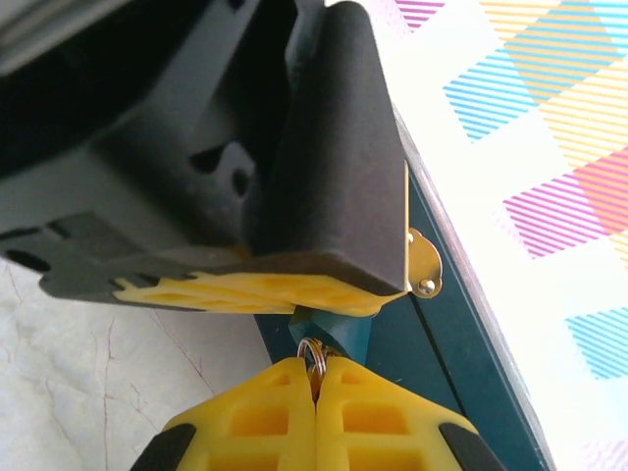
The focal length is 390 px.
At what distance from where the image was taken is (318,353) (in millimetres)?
90

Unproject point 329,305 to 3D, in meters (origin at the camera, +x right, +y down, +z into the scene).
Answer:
(0.004, 0.015, 0.083)

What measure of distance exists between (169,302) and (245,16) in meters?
0.05

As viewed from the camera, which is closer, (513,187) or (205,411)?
(205,411)

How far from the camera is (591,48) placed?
1.360ft

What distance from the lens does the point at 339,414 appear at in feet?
0.22

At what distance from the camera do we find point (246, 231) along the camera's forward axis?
4.2 centimetres

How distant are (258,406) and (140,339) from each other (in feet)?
0.38

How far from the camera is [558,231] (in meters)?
0.48

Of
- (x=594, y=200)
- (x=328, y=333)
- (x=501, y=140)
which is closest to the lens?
(x=328, y=333)

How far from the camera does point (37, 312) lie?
0.15m

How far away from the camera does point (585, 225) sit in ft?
1.51

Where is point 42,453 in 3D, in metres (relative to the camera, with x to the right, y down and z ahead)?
(-0.092, 0.075, 0.133)

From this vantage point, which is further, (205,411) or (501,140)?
(501,140)

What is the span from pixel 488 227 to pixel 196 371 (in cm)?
37.2

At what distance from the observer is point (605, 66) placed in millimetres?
411

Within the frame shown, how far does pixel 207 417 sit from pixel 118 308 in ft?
0.39
